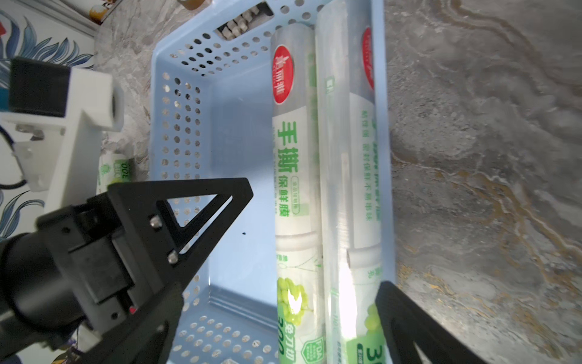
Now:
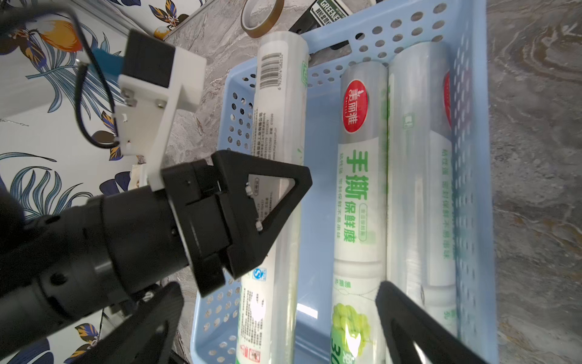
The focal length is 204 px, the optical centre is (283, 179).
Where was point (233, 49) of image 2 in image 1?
[171, 25]
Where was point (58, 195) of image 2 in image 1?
[1, 207]
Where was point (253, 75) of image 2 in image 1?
[181, 51]
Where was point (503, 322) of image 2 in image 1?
[427, 272]
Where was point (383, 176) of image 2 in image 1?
[313, 146]
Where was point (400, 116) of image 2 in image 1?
[323, 80]
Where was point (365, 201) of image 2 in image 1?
[296, 173]
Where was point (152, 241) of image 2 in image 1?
moved
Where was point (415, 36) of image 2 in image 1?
out of view
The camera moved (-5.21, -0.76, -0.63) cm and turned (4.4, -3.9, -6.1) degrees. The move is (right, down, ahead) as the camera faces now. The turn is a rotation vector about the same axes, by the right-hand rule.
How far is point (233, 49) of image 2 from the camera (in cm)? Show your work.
Match in image 1: (171, 25)
Lens distortion: small, but non-square pixels can throw off triangulation
Depth ≈ 43.0 cm
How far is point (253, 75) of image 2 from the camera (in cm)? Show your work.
Match in image 1: (181, 51)
Lens distortion: small, but non-square pixels can throw off triangulation
Depth ≈ 27.6 cm
